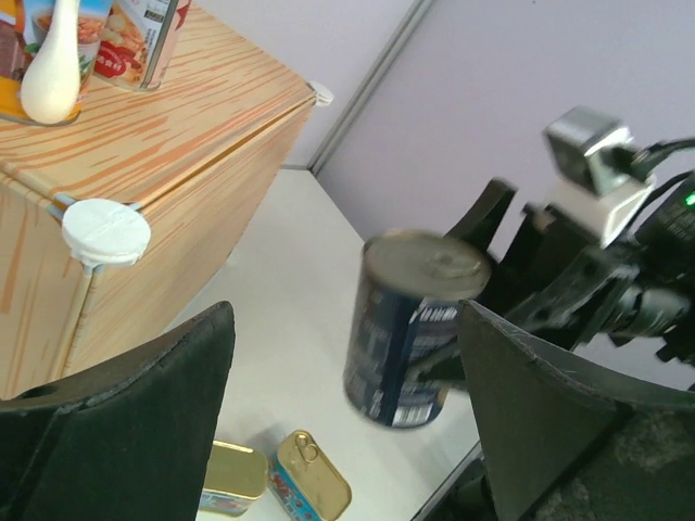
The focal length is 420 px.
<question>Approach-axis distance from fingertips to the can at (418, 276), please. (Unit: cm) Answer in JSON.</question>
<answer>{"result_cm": 6.1}</answer>
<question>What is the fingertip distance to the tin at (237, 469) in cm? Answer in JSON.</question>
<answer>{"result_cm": 35.6}</answer>
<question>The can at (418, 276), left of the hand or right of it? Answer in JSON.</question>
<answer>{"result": "right"}</answer>
